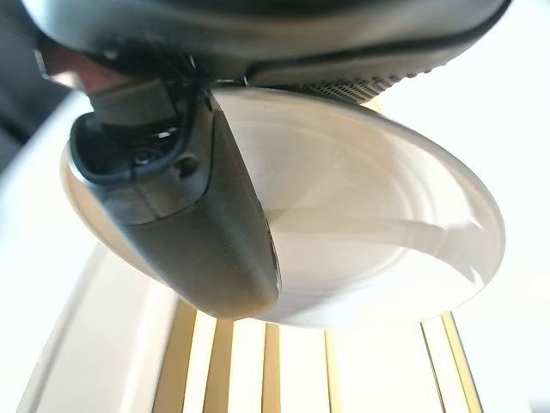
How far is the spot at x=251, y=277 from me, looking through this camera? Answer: The spot at x=251, y=277 sits about 8.6 centimeters away.
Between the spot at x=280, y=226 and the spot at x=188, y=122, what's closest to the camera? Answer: It's the spot at x=188, y=122.
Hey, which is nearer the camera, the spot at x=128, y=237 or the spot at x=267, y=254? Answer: The spot at x=128, y=237 is nearer.
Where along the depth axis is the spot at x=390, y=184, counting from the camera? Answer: The camera is 10.7 centimeters from the spot at x=390, y=184.
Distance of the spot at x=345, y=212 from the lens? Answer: Its depth is about 13.2 centimeters.
